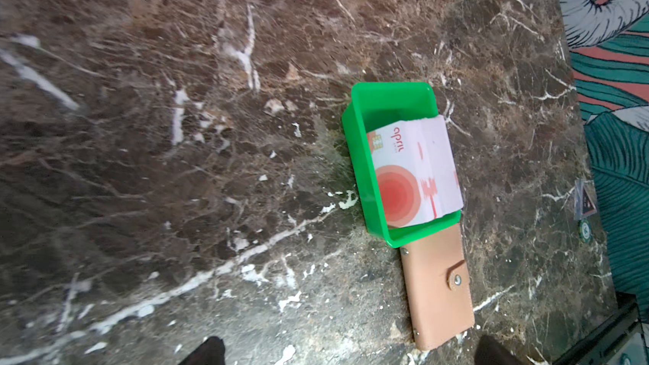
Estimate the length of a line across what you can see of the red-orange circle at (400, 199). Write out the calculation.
Actual size ~ 4.9 cm
Edges: (393, 165), (406, 223)
Size in pixels = sqrt((406 - 393)**2 + (223 - 165)**2) = 59 px
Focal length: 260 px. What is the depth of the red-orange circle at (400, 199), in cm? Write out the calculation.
Distance = focal length * actual size / size in pixels = 260 * 4.9 / 59 = 21.6 cm
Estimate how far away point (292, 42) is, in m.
0.23
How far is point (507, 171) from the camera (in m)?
0.36
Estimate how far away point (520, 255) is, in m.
0.35
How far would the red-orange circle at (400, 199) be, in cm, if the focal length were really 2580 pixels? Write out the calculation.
Distance = focal length * actual size / size in pixels = 2580 * 4.9 / 59 = 214.3 cm
